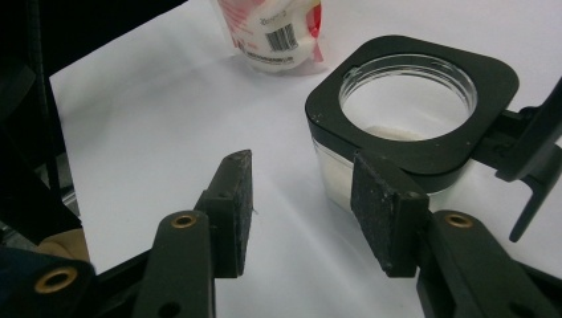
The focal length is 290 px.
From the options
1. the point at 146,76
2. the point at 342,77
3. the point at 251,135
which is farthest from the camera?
the point at 146,76

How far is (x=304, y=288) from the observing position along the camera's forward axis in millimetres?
169

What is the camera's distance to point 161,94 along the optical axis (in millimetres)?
321

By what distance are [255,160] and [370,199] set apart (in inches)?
6.11

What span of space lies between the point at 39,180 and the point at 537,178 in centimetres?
46.5

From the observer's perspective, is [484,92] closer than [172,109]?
Yes

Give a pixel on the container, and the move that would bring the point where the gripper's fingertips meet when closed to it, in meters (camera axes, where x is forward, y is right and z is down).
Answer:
(332, 107), offset (0.020, 0.015, -0.030)

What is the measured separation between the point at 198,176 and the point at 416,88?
174 millimetres

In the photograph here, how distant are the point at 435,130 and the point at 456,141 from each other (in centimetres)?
11.1

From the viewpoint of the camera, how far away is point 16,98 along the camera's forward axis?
0.259 meters

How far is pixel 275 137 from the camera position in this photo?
0.798ft

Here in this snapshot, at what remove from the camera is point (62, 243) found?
29.8cm

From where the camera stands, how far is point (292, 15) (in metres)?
0.227

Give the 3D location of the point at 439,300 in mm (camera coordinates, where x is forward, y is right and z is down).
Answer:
(64, 35, 32)

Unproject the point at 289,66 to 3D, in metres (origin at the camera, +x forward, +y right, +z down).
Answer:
(0.262, 0.008, -0.083)

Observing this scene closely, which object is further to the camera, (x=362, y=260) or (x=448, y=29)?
(x=448, y=29)

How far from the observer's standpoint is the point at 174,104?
305mm

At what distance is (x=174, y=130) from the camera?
0.921 ft
